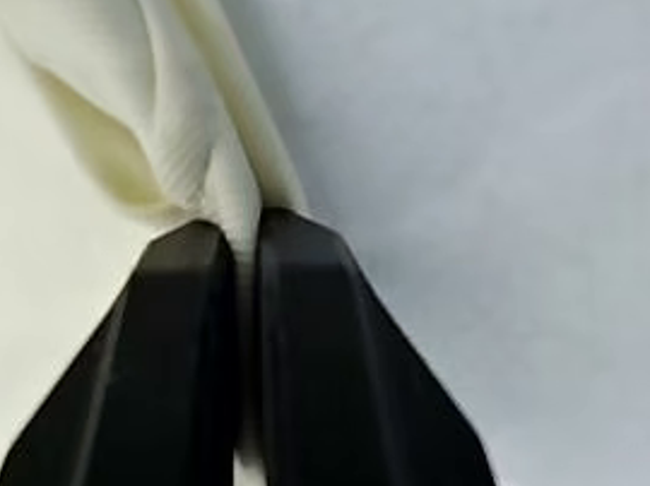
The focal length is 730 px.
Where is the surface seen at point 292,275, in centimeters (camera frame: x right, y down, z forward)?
(-0.3, 0.3, 7.3)

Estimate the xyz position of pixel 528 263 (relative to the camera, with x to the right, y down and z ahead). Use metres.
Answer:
(0.027, 0.003, 0.098)

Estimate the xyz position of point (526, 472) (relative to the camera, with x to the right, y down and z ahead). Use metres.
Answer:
(0.030, 0.035, 0.112)

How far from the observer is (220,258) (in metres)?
0.076

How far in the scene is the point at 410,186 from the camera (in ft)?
0.317

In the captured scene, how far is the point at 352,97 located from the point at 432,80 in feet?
0.034

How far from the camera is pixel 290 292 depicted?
72mm

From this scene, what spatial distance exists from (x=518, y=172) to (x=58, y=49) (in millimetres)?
59

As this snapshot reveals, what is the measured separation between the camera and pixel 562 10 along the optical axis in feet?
0.277

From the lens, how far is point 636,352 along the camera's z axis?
0.100 m

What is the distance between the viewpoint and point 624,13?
0.083m

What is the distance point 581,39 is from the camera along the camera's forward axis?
85mm

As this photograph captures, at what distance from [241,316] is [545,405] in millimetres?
51

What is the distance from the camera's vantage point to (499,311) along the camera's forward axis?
10.2 centimetres

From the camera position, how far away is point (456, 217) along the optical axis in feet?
0.320

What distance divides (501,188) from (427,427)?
4.1cm
